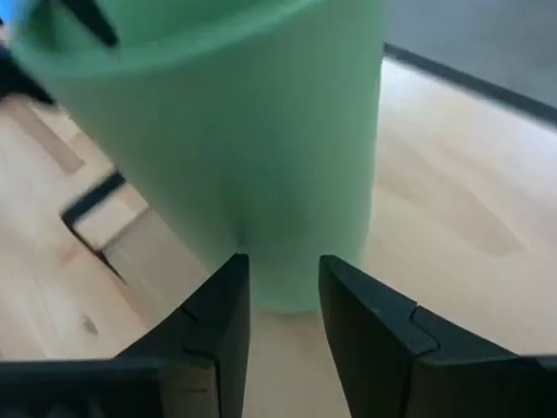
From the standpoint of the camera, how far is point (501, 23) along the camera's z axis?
5.724 feet

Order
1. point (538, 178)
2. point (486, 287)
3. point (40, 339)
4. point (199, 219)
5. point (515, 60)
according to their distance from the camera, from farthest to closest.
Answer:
point (515, 60) > point (40, 339) > point (538, 178) > point (486, 287) > point (199, 219)

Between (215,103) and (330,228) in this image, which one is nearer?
(215,103)

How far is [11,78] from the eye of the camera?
9.0 cm

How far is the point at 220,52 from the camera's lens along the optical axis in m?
0.06

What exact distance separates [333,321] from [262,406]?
0.07 metres

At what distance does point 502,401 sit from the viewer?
46 millimetres

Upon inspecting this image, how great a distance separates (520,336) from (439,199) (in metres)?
0.07

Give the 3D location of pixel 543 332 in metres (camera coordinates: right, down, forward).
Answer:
(0.097, 0.045, 0.154)

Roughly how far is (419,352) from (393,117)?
181mm

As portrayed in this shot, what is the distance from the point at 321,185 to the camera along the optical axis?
10.2 centimetres

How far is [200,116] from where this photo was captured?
71mm

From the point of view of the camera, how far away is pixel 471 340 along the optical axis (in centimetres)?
6.7

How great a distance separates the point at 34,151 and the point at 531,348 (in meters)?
0.51

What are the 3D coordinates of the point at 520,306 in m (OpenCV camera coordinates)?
(0.092, 0.037, 0.159)

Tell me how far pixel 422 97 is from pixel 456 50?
5.618ft

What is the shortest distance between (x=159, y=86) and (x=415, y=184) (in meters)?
0.16

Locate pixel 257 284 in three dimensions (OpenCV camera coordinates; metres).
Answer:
(-0.007, 0.026, 0.141)

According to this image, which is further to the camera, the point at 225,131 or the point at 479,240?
the point at 479,240

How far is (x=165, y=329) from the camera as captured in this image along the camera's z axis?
0.210ft

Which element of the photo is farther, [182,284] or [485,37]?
[485,37]

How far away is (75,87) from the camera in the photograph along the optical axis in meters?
0.07

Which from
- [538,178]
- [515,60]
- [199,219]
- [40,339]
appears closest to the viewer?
[199,219]
